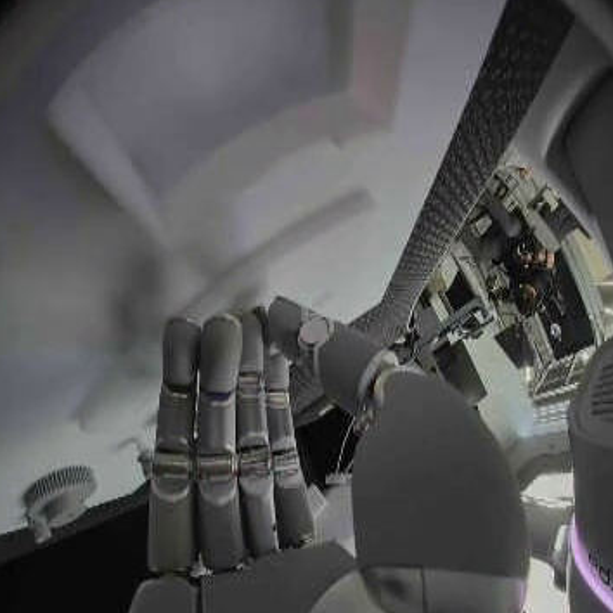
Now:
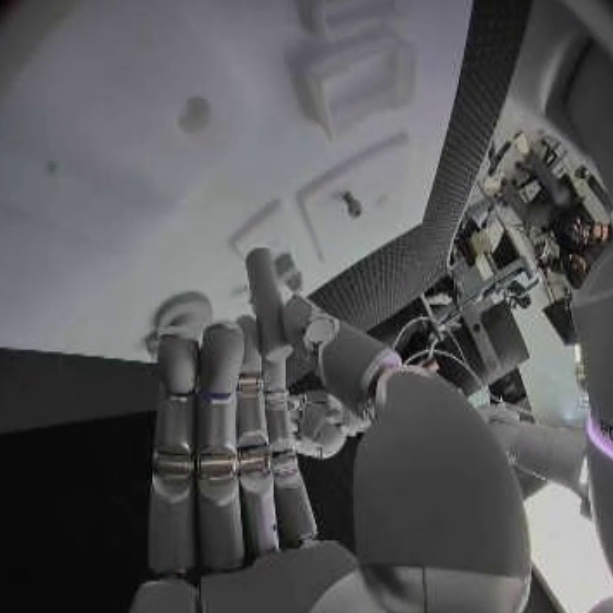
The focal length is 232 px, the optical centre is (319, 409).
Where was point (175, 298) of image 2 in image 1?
[43, 474]
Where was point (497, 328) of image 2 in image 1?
[453, 367]
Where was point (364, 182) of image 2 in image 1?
[293, 276]
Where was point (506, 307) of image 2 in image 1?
[461, 344]
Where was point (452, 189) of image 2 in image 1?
[422, 257]
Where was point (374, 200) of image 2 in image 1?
[314, 293]
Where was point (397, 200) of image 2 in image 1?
[349, 285]
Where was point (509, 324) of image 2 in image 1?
[465, 362]
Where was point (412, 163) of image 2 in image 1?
[376, 234]
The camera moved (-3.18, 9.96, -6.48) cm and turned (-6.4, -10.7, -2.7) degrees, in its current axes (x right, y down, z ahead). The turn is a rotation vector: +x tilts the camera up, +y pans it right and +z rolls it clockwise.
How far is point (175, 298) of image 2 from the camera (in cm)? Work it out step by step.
Same point in image 1: (43, 474)
Lens distortion: too large to triangulate
Estimated depth ≈ 18.7 cm
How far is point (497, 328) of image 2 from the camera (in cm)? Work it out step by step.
Same point in image 1: (453, 367)
Lens distortion: too large to triangulate
Estimated depth ≈ 104.2 cm
